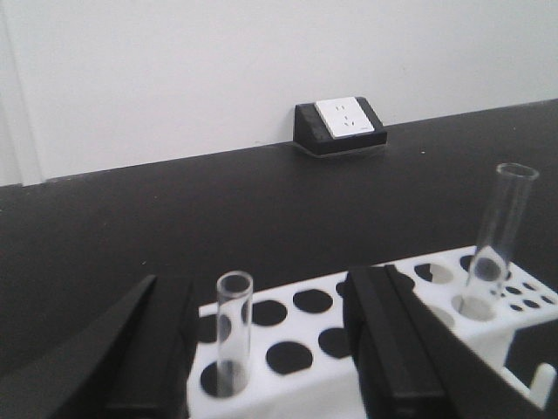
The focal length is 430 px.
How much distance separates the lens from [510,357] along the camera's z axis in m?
0.334

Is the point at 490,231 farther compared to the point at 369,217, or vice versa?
the point at 369,217

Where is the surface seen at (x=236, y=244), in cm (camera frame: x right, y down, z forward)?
(-3.7, 6.0, 48.0)

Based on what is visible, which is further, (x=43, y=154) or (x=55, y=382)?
(x=43, y=154)

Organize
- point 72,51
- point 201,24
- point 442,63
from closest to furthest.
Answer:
point 72,51 → point 201,24 → point 442,63

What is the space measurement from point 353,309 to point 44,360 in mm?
68

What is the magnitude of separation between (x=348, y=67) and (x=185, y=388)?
0.759 metres

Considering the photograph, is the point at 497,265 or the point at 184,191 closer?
the point at 497,265

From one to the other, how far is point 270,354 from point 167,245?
0.281 m

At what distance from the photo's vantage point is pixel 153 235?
49.7 cm

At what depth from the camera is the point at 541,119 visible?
3.054 feet

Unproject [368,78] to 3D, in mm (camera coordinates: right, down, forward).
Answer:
(187, -215, 819)

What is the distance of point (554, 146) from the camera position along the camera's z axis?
0.769 meters

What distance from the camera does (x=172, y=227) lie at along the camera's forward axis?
514 mm

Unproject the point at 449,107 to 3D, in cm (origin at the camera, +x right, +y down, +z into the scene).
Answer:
(39.2, -18.2, 94.2)

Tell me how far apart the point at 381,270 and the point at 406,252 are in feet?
1.225

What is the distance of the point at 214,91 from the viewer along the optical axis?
69.7cm

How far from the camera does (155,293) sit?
0.350 ft

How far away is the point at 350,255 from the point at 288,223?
92 millimetres

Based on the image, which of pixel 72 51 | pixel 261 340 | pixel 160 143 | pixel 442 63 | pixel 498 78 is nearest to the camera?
pixel 261 340

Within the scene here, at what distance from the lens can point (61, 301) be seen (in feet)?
1.288

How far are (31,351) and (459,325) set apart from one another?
0.313 metres

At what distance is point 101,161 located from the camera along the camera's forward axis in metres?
0.666
